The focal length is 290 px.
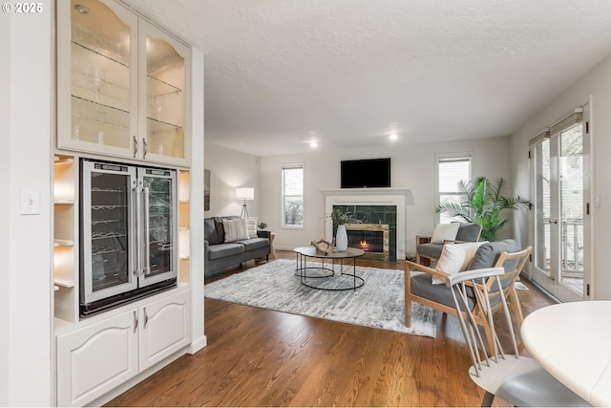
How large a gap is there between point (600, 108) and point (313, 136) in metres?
3.78

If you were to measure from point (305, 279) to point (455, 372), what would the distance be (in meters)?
2.67

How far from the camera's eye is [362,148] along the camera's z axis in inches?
258

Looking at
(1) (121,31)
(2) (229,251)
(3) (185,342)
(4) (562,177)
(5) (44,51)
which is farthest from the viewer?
(2) (229,251)

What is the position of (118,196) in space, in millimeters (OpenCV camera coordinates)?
(-1204, -49, 1880)

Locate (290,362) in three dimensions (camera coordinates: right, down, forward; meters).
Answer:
(-0.11, 1.18, 2.18)

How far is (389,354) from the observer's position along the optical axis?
89.7 inches

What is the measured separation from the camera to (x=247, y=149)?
6.65 metres

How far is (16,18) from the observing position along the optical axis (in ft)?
4.37

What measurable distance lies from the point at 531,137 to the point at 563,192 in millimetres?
1330

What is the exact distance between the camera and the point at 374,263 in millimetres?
5770

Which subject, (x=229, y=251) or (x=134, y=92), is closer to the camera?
(x=134, y=92)

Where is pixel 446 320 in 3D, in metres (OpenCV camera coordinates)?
(1.41, 1.16, 2.91)

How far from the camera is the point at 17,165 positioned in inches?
52.6

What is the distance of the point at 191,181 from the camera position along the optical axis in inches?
90.2

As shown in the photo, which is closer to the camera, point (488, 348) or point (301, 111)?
point (488, 348)

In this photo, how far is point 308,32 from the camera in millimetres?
2125

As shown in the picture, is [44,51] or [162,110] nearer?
[44,51]

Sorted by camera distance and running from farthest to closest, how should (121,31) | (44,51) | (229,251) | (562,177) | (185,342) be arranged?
(229,251) > (562,177) > (185,342) > (121,31) > (44,51)

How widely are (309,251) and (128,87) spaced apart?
3.07m

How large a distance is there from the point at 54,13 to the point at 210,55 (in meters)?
1.14

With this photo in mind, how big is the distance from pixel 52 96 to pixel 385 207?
5.64 meters

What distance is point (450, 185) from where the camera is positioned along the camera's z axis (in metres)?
5.91
